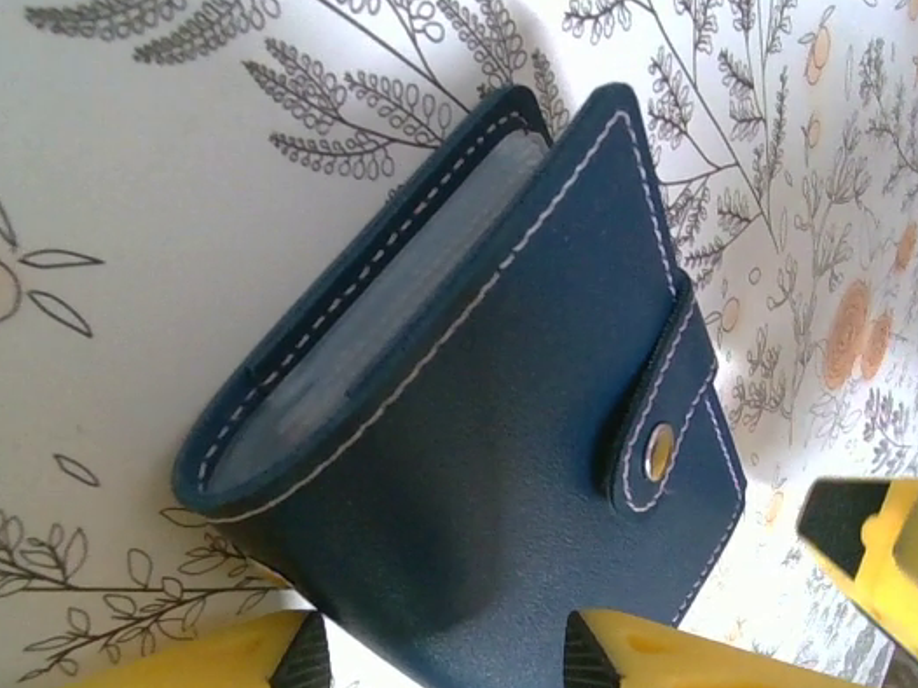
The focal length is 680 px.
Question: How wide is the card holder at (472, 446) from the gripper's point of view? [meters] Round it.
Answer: Approximately 0.07 m.

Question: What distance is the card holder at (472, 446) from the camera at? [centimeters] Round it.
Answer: Approximately 9 cm.

